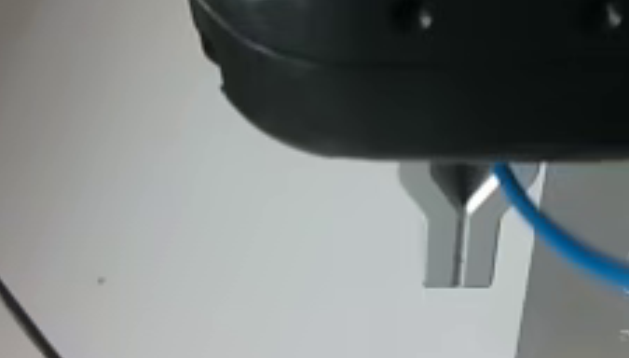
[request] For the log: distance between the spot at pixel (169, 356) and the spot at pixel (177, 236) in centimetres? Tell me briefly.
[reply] It comes to 7.7 centimeters.
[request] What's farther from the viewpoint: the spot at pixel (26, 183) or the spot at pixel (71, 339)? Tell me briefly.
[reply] The spot at pixel (26, 183), by depth.
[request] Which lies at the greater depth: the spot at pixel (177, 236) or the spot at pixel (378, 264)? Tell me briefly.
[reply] The spot at pixel (177, 236), I'd say.
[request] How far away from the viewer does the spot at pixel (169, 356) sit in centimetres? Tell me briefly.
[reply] Its depth is about 47.3 centimeters.
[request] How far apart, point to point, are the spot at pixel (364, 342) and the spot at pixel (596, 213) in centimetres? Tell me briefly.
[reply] Straight line: 13.3 centimeters.
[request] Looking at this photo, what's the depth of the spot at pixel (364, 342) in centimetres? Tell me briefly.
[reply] Somewhere near 42.6 centimeters.
